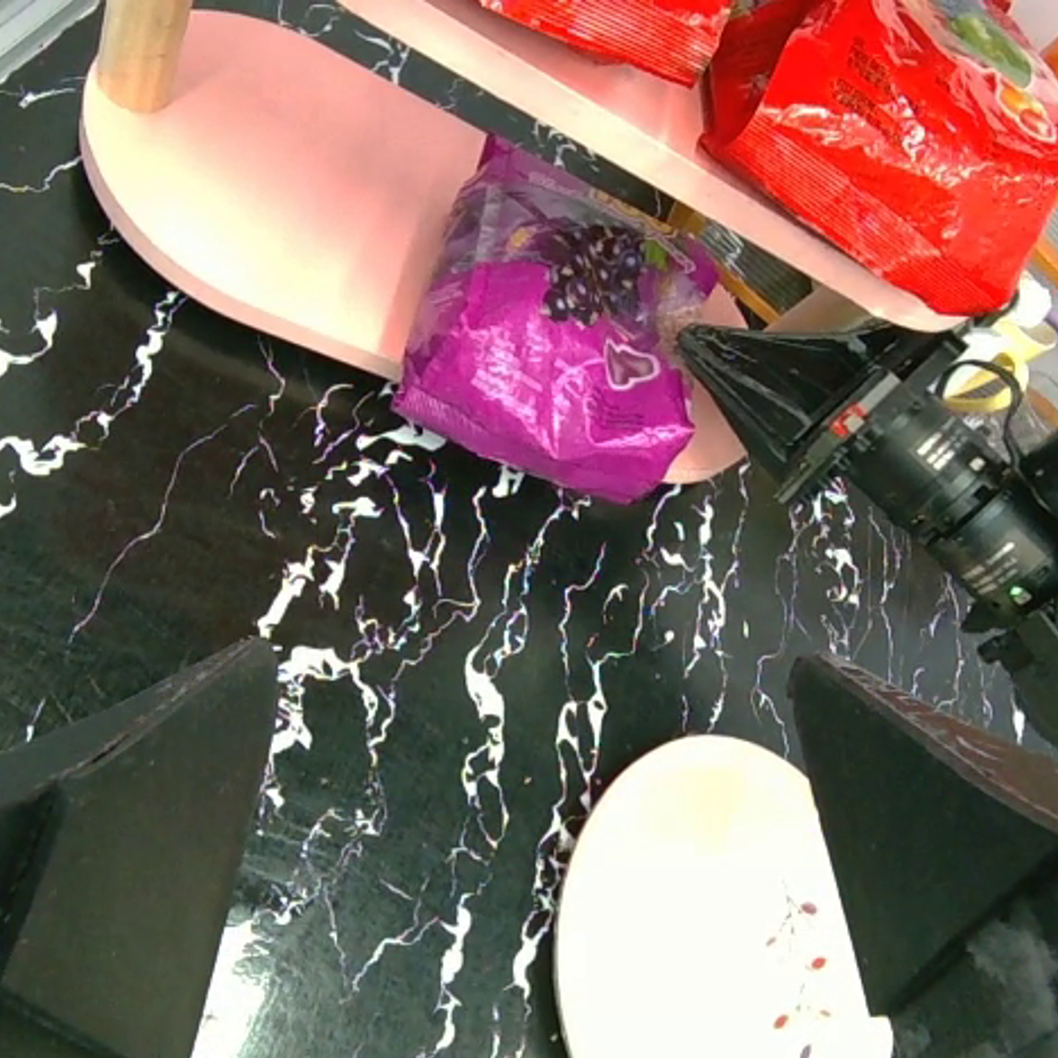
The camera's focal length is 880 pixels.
Horizontally in the image, the purple candy bag at (x=557, y=306) is, relative to the red bag at (x=903, y=123), to the left.
In this shot, the vertical image direction of the red bag at (x=903, y=123) with respect to the purple candy bag at (x=557, y=306) is up.
